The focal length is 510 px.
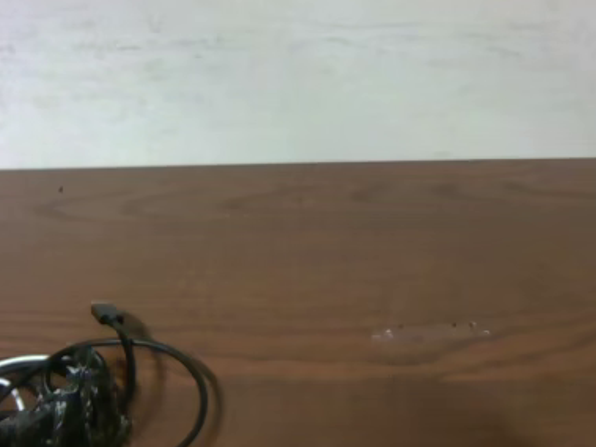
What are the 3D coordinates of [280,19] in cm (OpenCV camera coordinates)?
(-1.6, -21.4, 54.8)

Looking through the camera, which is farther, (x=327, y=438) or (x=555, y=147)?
(x=555, y=147)

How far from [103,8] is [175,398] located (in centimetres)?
42.7

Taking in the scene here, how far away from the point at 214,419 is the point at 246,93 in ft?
1.263

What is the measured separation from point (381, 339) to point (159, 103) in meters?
0.398

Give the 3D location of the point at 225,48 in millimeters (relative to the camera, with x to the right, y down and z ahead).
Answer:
(-76, -189, 569)

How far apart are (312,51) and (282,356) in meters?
0.350

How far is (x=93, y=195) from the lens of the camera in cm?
60.3

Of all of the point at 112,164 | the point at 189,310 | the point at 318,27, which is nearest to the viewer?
the point at 189,310

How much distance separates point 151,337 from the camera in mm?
380

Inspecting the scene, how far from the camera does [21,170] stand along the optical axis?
67.8cm

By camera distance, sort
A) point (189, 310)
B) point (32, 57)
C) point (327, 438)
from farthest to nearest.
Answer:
point (32, 57) → point (189, 310) → point (327, 438)

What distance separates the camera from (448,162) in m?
0.591

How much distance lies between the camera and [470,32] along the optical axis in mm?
531

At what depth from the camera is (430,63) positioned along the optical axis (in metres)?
0.551

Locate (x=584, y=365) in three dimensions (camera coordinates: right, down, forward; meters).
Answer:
(0.182, 0.091, 0.300)

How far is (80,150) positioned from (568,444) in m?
0.597

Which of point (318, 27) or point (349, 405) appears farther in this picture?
point (318, 27)

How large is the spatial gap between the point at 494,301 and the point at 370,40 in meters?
0.321

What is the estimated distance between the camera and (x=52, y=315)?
41.8cm

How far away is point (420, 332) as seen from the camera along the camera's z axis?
347 millimetres

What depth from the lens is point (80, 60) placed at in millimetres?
593

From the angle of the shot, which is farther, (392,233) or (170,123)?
(170,123)
